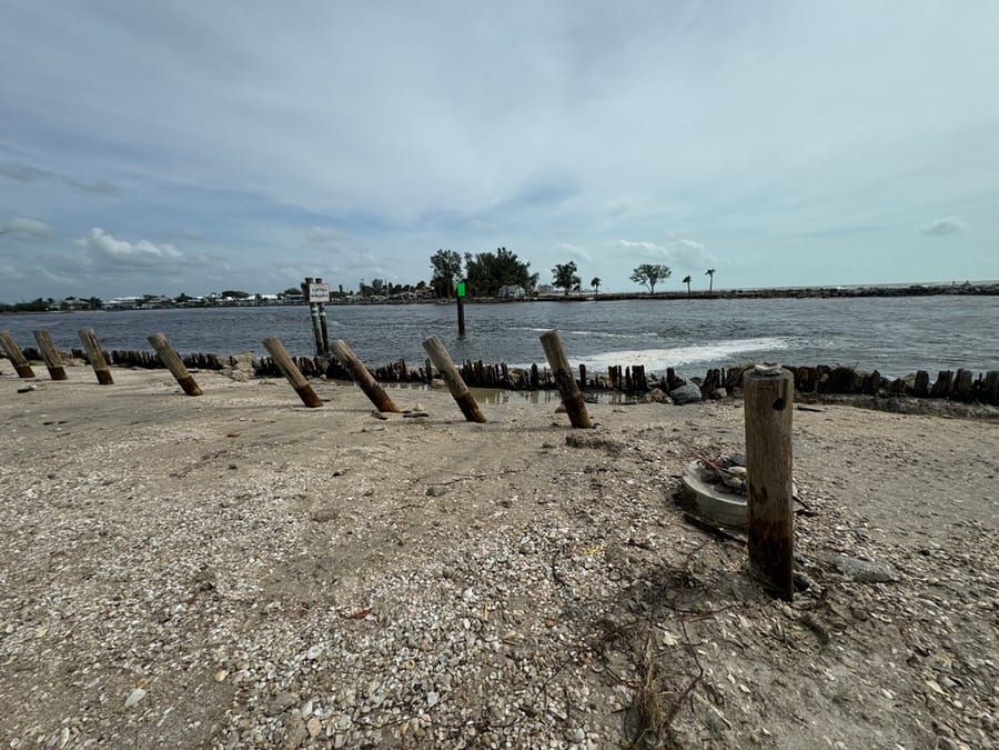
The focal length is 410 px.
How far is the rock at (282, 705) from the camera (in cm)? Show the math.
Edges: (265, 713), (296, 694)
Actual span ≈ 21.3 cm
Span in the image = √((296 - 265)² + (713 - 694)²) = 36 px
Depth = focal length × actual span / span in the image = 410 × 21.3 / 36 = 242.6 cm
